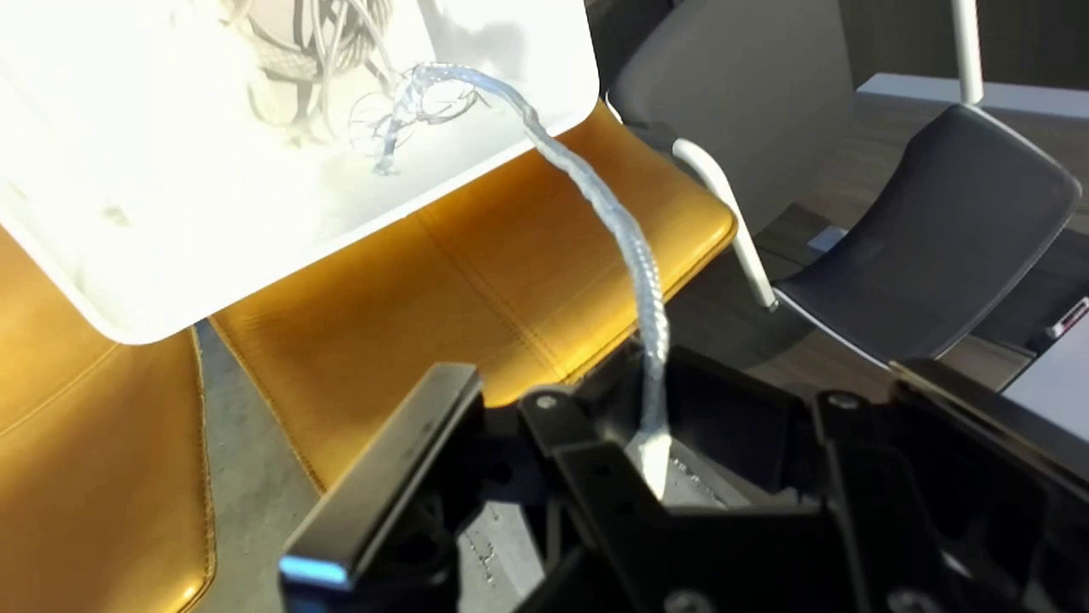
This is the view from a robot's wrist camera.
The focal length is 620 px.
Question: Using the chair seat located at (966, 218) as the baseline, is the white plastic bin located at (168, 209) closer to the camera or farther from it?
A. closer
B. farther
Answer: A

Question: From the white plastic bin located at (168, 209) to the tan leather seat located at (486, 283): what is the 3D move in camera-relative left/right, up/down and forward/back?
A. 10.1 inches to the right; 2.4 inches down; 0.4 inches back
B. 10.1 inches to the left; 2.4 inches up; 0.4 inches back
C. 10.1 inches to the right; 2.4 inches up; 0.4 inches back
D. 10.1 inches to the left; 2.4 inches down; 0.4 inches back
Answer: A

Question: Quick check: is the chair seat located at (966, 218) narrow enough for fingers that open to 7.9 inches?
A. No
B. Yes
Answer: A

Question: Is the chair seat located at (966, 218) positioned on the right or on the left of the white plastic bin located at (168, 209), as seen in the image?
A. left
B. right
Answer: B

